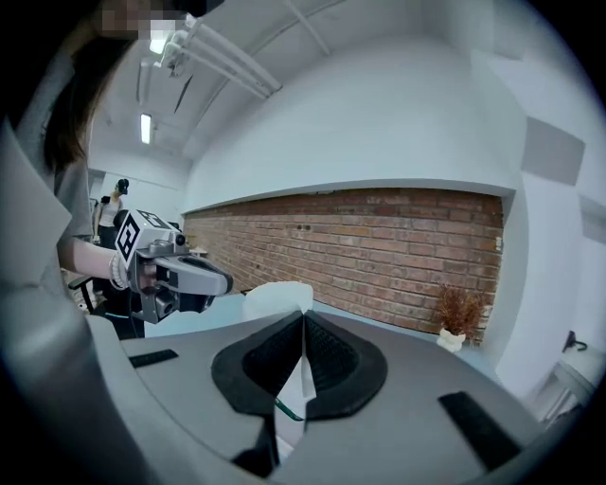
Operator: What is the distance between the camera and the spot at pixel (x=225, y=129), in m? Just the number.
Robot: 1.952
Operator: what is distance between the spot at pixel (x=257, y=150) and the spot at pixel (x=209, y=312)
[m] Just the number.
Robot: 1.351
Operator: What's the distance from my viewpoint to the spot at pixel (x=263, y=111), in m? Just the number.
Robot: 1.256
